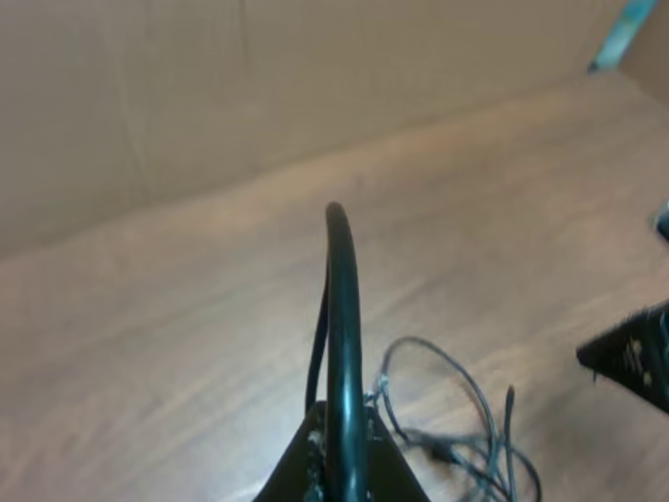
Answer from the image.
Along the viewing direction, how far away is the point at (281, 21)?
527 mm.

Along the viewing direction, how far away is the point at (33, 345)?
523 mm.

Along the viewing direction, how far away is the point at (258, 342)?
540 mm.

Along the viewing direction, how far away is the point at (668, 219)?
297 mm.

Along the viewing direction, how far away is the point at (404, 269)?
610 mm.

